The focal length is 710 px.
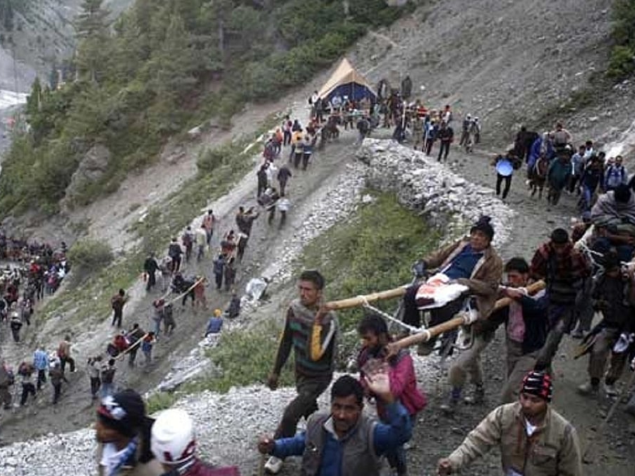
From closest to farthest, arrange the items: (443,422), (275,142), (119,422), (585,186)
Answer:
(119,422) < (443,422) < (585,186) < (275,142)

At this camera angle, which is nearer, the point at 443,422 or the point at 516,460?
the point at 516,460

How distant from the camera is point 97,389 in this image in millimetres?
18674

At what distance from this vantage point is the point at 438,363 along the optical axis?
9699mm

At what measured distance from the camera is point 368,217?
67.8 feet

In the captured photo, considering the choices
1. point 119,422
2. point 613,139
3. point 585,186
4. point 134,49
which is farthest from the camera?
point 134,49

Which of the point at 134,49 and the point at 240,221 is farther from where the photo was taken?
the point at 134,49

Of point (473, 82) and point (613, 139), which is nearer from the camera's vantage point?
point (613, 139)

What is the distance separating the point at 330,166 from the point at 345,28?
71.7ft

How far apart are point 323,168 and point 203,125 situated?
18415 millimetres

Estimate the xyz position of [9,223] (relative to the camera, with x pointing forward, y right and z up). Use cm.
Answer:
(4741, -2099, 96)

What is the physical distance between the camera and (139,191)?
41.2 metres

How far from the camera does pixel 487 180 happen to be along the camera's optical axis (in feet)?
67.5

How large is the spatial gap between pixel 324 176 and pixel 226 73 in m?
23.1

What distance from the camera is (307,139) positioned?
27.5 metres

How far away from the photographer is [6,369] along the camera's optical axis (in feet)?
64.2

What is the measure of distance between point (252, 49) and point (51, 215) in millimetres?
17215

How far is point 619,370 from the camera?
27.8 feet

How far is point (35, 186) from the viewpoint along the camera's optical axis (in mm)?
46801

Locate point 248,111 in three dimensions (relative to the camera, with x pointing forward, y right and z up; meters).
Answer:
(43.49, -4.28, 7.81)

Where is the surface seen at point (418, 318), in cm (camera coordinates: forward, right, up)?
(794, 111, -89)

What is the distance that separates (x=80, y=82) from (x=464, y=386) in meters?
50.6

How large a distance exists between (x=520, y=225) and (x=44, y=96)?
5254 cm
